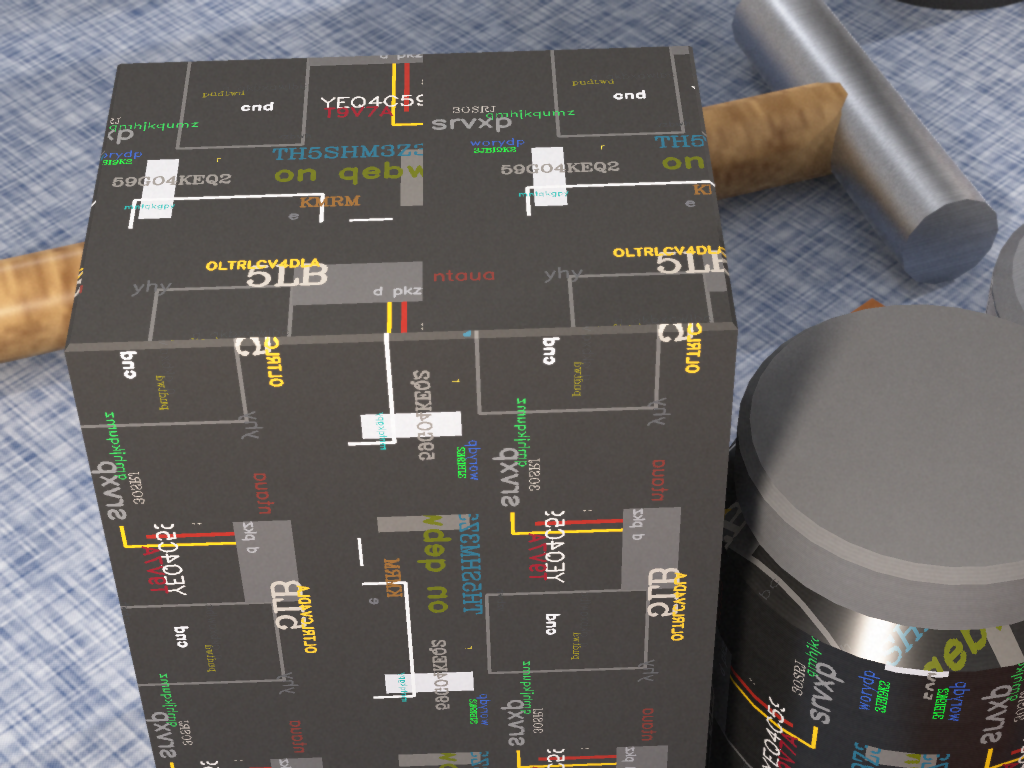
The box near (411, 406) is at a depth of 303 millimeters.
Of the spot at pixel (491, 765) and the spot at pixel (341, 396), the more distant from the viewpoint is the spot at pixel (491, 765).
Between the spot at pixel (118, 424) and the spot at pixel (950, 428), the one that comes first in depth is the spot at pixel (118, 424).
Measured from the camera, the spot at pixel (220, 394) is 301 millimeters away.
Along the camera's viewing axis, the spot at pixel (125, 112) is 334 millimeters out.
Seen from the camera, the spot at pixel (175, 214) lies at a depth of 315 millimeters.
